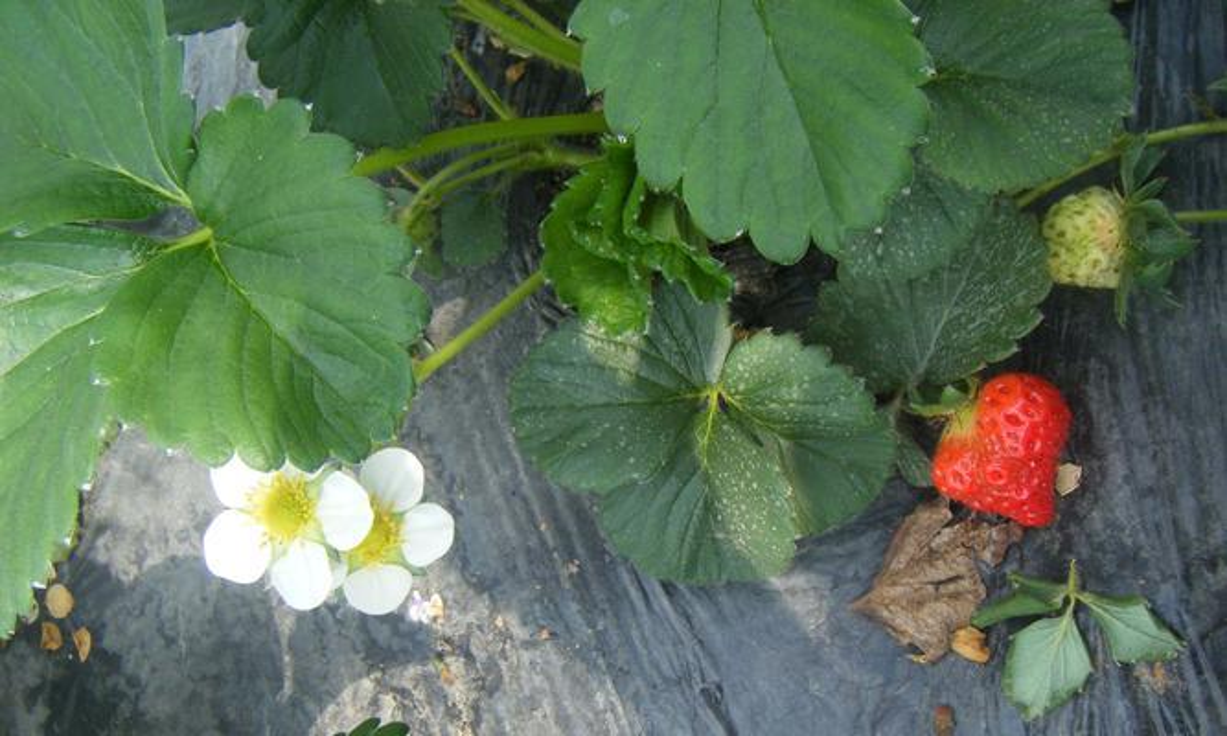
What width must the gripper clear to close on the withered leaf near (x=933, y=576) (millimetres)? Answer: 29 mm.
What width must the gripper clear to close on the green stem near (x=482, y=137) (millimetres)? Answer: 3 mm.
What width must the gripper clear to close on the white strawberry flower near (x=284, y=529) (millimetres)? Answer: 31 mm.
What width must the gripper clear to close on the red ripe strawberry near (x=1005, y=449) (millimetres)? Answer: 27 mm.
